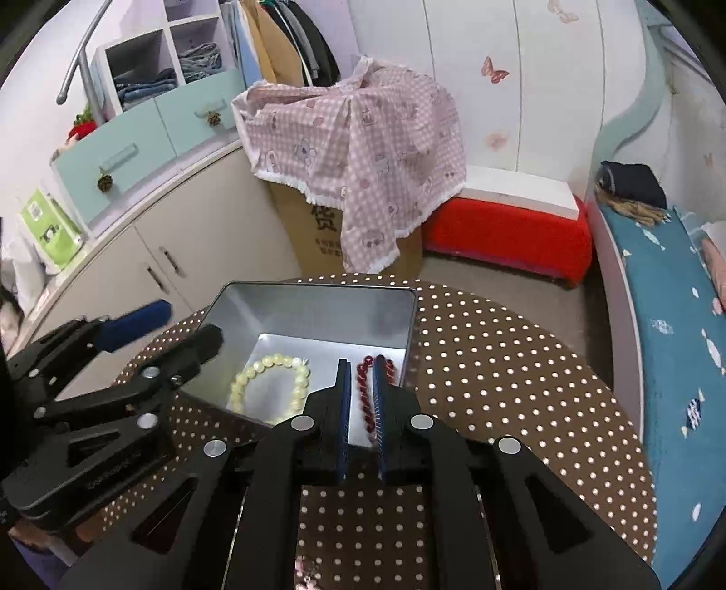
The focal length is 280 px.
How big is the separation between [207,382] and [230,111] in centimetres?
103.9

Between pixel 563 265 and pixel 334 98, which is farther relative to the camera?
pixel 563 265

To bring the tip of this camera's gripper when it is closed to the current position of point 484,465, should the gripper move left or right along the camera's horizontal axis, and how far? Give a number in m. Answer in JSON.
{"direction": "right", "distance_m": 0.034}

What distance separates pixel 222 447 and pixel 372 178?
0.72m

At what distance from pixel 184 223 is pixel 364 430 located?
2.722 feet

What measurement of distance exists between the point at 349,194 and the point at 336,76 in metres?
0.89

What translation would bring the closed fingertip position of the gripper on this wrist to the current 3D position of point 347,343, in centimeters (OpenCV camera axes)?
(-0.9, -0.4, 9.3)

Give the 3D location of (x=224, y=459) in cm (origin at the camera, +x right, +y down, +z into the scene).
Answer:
(-3.5, 4.2, 6.1)

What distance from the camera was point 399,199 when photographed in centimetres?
80.8

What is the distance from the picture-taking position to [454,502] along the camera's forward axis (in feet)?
0.16

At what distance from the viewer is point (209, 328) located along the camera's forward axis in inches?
5.10

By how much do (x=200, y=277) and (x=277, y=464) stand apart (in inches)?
35.97

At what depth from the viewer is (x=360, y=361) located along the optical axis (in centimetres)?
20.9

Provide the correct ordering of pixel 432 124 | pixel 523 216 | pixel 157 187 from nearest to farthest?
pixel 157 187, pixel 432 124, pixel 523 216

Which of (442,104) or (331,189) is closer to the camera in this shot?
(331,189)

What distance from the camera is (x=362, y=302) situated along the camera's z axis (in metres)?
0.18

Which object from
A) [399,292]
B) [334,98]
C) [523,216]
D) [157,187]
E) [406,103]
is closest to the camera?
[399,292]

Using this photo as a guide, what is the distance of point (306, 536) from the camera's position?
0.13 meters

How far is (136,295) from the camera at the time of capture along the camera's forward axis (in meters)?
0.62

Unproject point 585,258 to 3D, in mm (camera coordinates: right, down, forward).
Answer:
(952, -189, 876)

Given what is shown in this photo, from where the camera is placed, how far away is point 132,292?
2.001ft

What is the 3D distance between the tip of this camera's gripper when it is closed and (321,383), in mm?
81

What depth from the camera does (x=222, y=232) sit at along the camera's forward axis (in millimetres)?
852

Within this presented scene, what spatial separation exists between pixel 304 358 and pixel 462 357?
12.3 cm

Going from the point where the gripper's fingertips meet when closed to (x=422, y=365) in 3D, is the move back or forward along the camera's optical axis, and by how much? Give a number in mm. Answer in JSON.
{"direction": "forward", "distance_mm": 71}

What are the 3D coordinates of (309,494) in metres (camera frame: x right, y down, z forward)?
(-0.031, 0.123, 0.148)

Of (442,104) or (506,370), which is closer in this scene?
(506,370)
